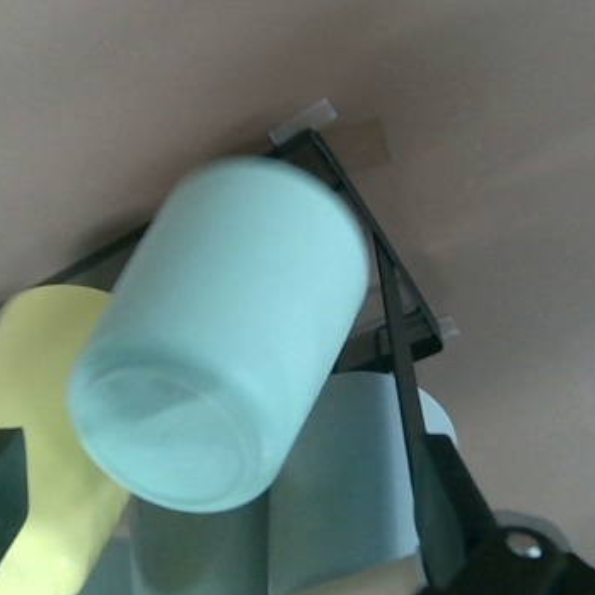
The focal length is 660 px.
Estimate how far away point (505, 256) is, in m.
0.316
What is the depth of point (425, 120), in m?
0.288
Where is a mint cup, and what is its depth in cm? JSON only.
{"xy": [224, 333], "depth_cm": 16.7}
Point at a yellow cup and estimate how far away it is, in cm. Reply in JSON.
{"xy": [36, 367], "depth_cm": 20.7}
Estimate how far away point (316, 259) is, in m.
0.193
